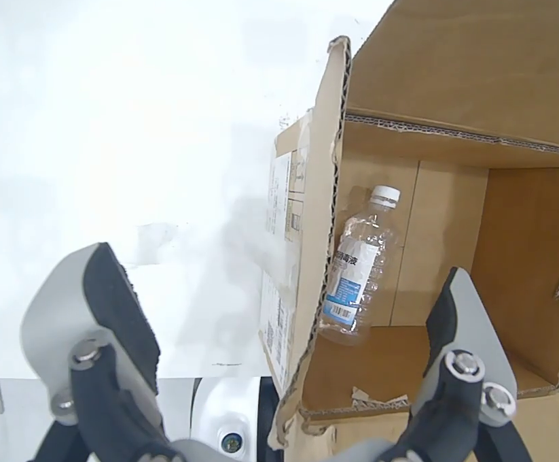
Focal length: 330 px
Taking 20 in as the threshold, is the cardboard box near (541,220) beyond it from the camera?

nope

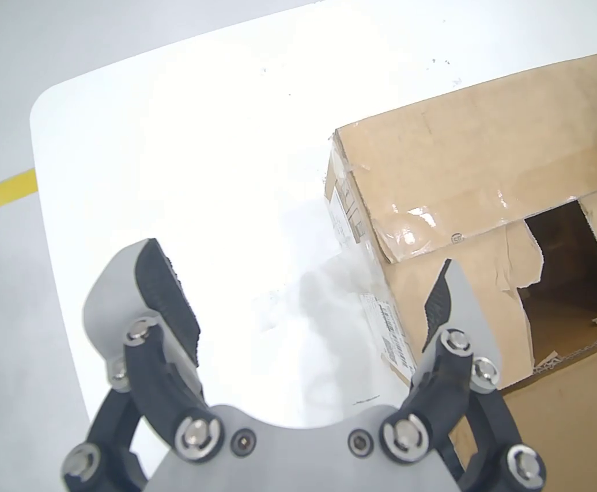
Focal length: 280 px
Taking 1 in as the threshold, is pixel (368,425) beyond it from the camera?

yep

